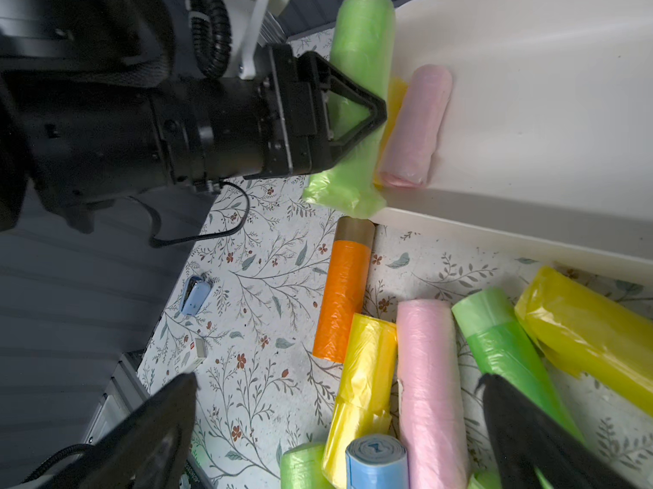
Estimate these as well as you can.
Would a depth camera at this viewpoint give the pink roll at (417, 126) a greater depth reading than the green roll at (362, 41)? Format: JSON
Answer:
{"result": "yes"}
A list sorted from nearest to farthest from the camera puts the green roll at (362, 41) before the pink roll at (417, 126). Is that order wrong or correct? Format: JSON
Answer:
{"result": "correct"}
